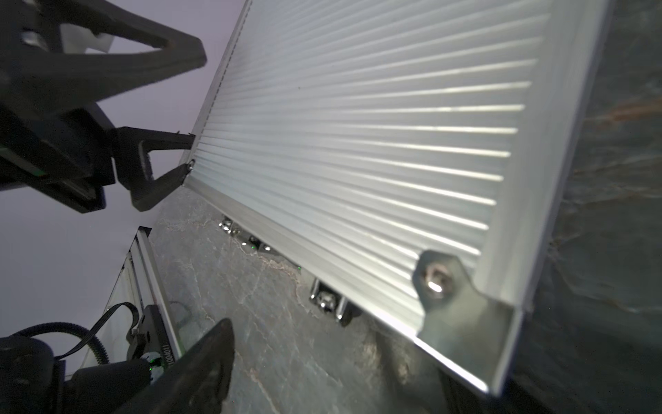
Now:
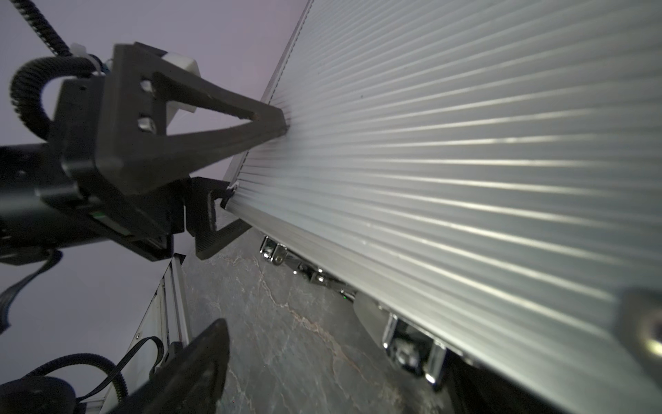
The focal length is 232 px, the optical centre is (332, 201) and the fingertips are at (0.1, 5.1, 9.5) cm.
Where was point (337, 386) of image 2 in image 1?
[300, 305]
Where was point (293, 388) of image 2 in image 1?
[264, 316]
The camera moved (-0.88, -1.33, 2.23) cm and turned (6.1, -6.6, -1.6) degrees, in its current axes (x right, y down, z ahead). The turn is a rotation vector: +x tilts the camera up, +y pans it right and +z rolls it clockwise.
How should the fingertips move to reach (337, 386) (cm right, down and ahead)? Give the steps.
Same point in image 1: (300, 305)
Lens distortion: small
Corrected for the turn = (300, 305) rotated by (-6.1, 6.6, 1.6) degrees = (323, 334)
Disparity in y = 334 - 386 = -52 px
Pixels from centre = 334 - 201 = 133 px
Depth = (focal length × move down - pixels from centre × move ahead) / disparity = (232 × (-1.33) - 133 × 2.23) / (-52) = (-308.56 - 296.59) / (-52) = -605.15 / (-52) = 11.6 cm
Right of the camera ≈ 0.2 cm
Down from the camera ≈ 8.6 cm
Offset = (right, down, depth) - fingertips = (0.2, 8.6, 11.6) - (0.1, 5.1, 9.5) = (0.1, 3.5, 2.1) cm
Would the fingertips close on that exact spot? no
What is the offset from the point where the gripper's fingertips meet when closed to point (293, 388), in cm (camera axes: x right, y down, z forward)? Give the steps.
Same point in image 1: (264, 316)
Lens distortion: small
Corrected for the turn = (264, 316) rotated by (-6.1, 6.6, 1.6) degrees = (285, 343)
Disparity in y = 343 - 388 = -45 px
Pixels from centre = 343 - 201 = 142 px
Depth = (focal length × move down - pixels from centre × move ahead) / disparity = (232 × (-1.33) - 142 × 2.23) / (-45) = (-308.56 - 316.66) / (-45) = -625.22 / (-45) = 13.9 cm
Right of the camera ≈ -2.4 cm
Down from the camera ≈ 10.5 cm
Offset = (right, down, depth) - fingertips = (-2.4, 10.5, 13.9) - (0.1, 5.1, 9.5) = (-2.5, 5.4, 4.4) cm
Would the fingertips close on that exact spot? no
